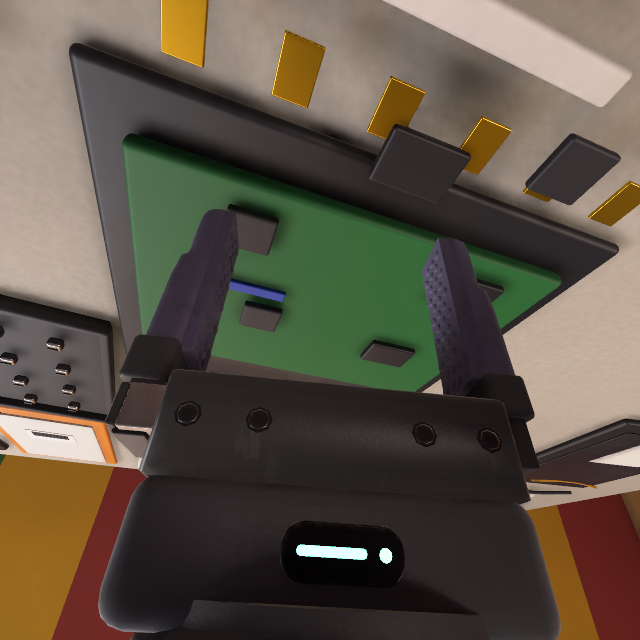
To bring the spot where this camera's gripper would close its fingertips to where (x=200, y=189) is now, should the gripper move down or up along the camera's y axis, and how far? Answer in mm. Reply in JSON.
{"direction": "up", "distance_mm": 33}

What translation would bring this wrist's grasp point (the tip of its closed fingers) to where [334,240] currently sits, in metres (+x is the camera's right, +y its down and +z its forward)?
(0.002, -0.014, 0.060)

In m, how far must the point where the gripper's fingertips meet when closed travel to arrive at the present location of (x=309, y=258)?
0.072

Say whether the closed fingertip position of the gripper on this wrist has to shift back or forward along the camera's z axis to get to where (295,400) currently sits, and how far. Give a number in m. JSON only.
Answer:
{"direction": "back", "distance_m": 0.058}

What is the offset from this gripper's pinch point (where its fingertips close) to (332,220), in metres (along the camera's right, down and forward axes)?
(0.001, -0.022, 0.049)

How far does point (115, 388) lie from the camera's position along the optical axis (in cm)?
39.4

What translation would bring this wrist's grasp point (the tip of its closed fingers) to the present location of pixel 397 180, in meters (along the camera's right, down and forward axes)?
(0.027, -0.032, 0.024)

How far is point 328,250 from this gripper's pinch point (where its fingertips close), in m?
0.066

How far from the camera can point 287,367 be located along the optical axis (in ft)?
0.990

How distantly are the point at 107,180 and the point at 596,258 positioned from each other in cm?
26.6

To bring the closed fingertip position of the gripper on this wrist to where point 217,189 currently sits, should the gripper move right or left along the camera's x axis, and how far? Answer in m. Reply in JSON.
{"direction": "left", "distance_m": 0.053}

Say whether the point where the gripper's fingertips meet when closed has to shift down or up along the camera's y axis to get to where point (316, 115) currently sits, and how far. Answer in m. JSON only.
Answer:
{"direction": "up", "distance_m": 0.061}

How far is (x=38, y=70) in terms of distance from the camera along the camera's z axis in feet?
0.474

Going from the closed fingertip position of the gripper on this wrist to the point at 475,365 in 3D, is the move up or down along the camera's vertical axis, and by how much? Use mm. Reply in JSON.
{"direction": "down", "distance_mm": 39}

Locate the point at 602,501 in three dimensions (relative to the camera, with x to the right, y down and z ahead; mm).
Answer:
(1237, 795, 1559)

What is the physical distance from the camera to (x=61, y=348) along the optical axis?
0.298 meters

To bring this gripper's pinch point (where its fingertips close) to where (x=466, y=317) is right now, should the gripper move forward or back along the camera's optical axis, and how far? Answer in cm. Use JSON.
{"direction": "back", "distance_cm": 2.5}

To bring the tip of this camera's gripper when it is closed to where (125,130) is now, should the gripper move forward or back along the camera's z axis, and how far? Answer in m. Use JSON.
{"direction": "forward", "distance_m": 0.027}

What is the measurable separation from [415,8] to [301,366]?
0.238 m

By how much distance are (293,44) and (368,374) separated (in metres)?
0.239
